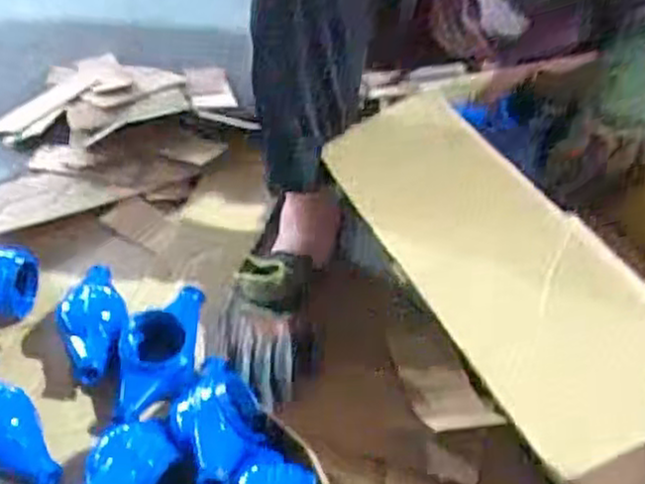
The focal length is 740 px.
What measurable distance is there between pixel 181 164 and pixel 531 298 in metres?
0.633

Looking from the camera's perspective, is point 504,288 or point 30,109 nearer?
point 504,288

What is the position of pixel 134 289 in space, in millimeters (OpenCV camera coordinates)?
(-260, 63, 998)

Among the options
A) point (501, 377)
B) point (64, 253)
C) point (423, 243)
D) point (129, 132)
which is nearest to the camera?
point (501, 377)

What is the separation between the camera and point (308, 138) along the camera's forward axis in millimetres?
1157

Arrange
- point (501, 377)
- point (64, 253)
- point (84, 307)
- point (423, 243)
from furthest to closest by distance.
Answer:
point (64, 253), point (84, 307), point (423, 243), point (501, 377)

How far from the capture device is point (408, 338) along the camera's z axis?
0.868 metres

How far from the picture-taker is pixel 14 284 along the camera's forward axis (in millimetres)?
880

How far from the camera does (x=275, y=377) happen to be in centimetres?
83.3

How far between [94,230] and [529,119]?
57.7 cm

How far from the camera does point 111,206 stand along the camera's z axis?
107.5 cm

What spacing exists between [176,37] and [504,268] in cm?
102.7

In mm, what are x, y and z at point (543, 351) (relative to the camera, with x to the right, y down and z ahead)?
(178, 95, 666)

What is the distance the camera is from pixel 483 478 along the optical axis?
774 millimetres

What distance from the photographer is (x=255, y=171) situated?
3.708 ft

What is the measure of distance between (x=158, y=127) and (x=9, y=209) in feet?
0.896

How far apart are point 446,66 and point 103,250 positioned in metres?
0.509

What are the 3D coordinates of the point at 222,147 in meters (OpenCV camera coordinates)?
(-0.160, -0.145, 1.171)

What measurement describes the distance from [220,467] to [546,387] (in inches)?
11.62

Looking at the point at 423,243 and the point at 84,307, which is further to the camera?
the point at 84,307

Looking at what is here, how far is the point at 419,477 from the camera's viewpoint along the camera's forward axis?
0.781 m

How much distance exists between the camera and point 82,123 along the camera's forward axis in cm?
120.6

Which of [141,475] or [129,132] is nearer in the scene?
[141,475]
